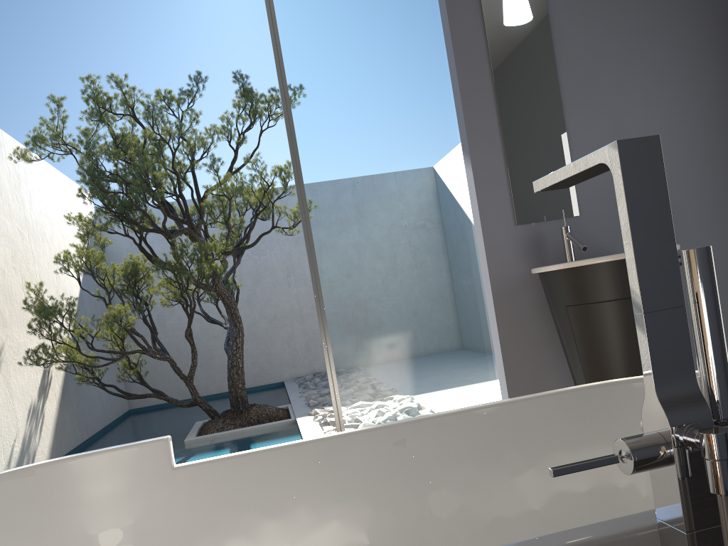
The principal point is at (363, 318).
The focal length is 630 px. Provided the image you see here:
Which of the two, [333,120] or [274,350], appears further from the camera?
[274,350]

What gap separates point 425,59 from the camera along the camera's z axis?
3311 mm

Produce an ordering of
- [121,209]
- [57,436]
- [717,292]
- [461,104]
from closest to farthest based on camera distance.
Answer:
[717,292]
[461,104]
[121,209]
[57,436]

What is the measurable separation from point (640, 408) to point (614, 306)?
1119 mm

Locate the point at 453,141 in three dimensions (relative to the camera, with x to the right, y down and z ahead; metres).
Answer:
(0.48, -0.94, 3.34)

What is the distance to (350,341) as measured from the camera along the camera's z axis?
325 cm

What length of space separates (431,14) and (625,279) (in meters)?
1.76

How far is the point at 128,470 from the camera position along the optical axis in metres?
1.47

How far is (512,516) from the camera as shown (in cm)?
160

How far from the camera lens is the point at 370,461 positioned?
156cm

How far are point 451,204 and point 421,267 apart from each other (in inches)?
14.7

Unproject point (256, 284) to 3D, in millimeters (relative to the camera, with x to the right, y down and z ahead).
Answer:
(-1533, -493, 8950)

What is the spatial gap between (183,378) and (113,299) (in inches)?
131

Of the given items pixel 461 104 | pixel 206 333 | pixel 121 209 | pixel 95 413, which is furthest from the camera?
pixel 206 333

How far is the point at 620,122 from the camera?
336 centimetres

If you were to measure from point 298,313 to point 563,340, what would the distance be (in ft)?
21.1

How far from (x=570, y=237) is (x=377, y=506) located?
6.77ft

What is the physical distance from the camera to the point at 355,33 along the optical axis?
3.25 meters

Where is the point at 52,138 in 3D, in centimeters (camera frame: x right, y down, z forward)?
(-251, -145, 507)

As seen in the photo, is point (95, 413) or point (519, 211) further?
point (95, 413)

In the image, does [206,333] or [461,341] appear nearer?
[461,341]

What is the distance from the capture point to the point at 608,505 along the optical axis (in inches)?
64.1

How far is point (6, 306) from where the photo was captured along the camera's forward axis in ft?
16.6
